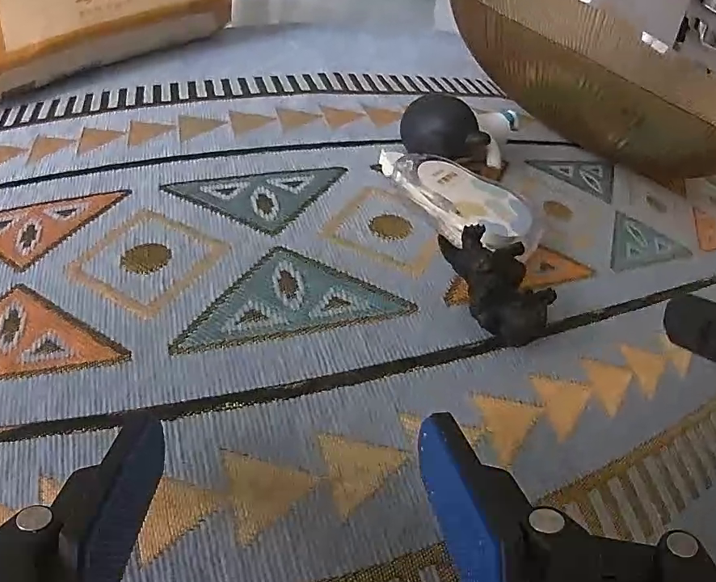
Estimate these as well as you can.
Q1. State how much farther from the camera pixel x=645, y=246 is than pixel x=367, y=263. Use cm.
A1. around 5.3 centimetres

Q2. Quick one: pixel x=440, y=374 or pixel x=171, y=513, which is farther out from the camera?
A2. pixel x=440, y=374

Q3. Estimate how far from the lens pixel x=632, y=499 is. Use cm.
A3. around 13.9 centimetres

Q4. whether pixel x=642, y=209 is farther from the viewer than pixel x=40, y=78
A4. yes

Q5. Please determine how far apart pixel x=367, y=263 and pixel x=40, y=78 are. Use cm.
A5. around 22.8 centimetres

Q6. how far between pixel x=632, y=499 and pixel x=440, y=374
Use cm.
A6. around 8.2 centimetres

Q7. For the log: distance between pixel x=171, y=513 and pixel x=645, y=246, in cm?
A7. around 25.7 centimetres

